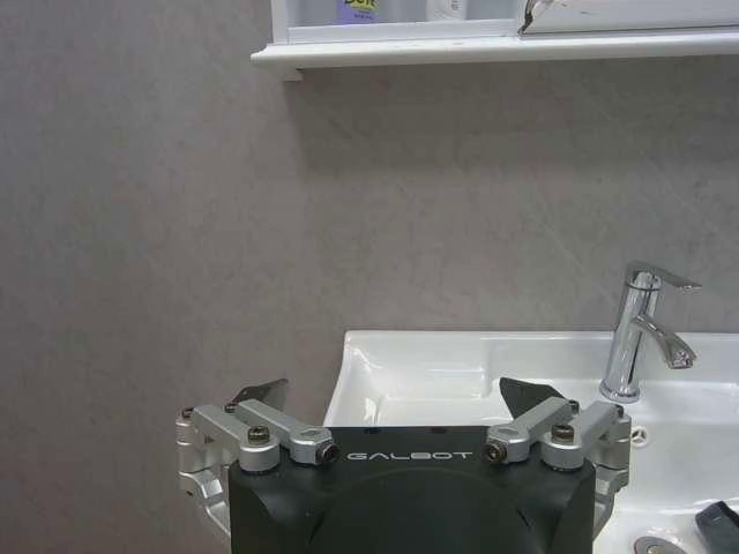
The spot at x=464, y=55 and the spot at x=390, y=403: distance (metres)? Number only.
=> 0.446
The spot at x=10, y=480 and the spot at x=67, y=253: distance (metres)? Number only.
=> 0.480
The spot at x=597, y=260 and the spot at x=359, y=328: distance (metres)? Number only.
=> 0.362
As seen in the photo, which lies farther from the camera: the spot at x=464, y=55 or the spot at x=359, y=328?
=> spot at x=359, y=328
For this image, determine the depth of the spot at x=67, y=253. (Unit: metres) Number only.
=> 0.703
